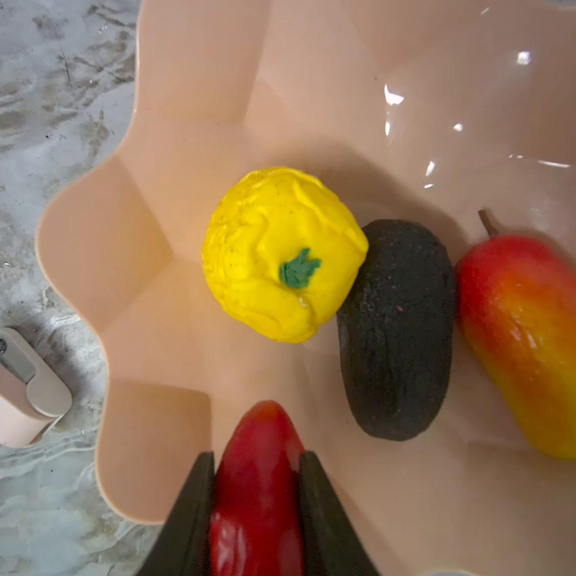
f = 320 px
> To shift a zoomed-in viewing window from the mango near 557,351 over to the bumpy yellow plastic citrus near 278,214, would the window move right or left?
left
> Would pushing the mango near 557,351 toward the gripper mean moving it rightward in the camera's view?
no
